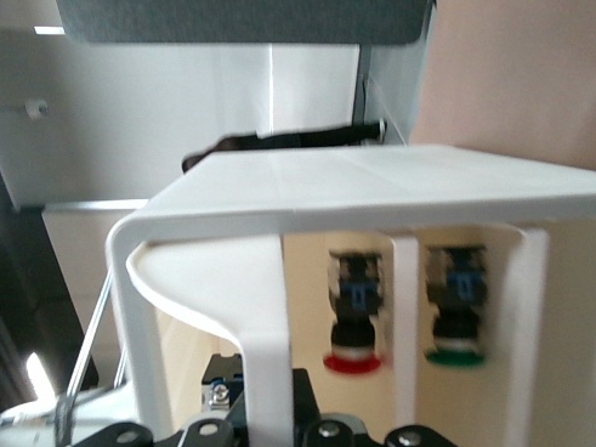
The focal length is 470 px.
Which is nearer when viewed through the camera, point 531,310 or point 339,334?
point 531,310

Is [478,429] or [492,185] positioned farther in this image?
[478,429]

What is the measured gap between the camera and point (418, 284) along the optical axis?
23.8cm

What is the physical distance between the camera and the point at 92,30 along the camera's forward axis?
2.451 meters

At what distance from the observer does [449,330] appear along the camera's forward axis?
30.2cm

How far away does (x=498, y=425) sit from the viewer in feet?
0.934

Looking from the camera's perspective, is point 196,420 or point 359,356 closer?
point 196,420

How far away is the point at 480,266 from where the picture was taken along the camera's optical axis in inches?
11.72

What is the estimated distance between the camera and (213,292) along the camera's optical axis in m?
0.161

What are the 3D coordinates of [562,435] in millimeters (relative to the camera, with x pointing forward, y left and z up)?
(300, -175, -140)

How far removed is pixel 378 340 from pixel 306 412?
185 mm

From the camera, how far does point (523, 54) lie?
1.323 feet

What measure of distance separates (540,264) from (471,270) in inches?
2.35

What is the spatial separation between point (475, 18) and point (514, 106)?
0.424ft

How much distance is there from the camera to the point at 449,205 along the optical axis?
22.0 centimetres

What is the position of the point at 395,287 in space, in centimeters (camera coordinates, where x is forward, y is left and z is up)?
(24.1, -5.0, -3.3)

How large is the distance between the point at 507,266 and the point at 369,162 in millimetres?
152
